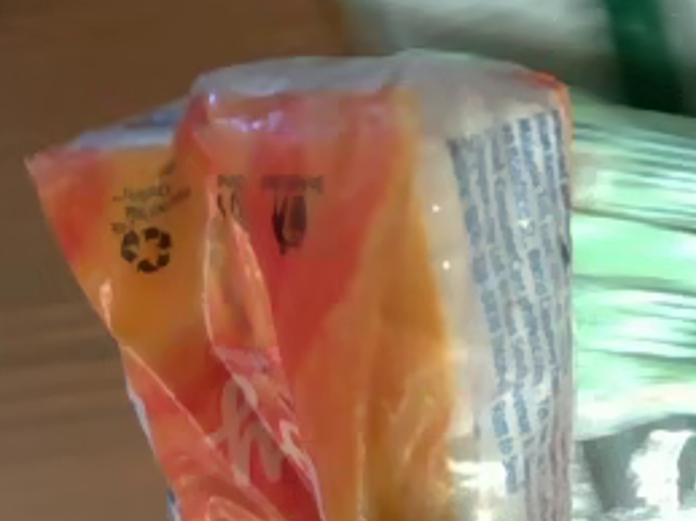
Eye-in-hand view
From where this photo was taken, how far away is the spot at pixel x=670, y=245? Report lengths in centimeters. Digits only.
19.1

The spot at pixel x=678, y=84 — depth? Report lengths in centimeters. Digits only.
20.8

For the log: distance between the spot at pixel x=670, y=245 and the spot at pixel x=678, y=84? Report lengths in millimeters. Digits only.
44

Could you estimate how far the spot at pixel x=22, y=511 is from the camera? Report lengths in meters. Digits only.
0.277

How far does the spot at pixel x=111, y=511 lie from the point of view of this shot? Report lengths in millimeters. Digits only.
274

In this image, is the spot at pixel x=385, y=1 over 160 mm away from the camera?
Yes.

